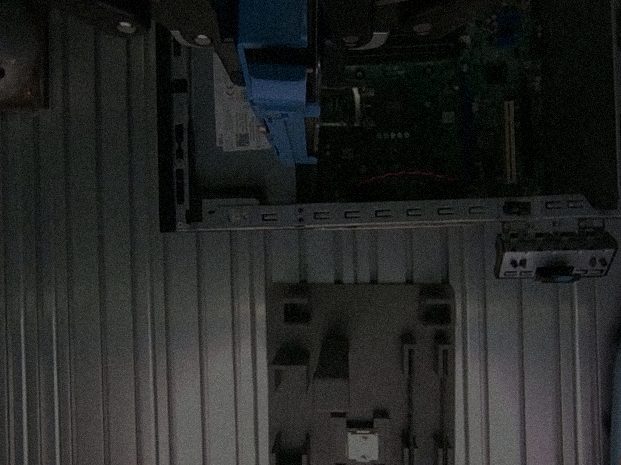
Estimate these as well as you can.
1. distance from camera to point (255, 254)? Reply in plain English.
Looks like 0.478 m.
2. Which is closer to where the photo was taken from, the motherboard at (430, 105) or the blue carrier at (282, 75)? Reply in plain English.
The blue carrier, by the look of it.
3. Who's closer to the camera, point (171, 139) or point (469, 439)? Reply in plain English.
Point (171, 139), by the look of it.
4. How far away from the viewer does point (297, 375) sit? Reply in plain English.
I'd estimate 0.469 m.
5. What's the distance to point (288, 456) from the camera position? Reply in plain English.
Roughly 0.470 m from the viewpoint.
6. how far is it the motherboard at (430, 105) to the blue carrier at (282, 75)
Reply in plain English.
I'd say 0.365 m.
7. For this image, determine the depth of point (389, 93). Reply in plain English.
0.449 m, roughly.
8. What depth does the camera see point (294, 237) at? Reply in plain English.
Roughly 0.473 m.
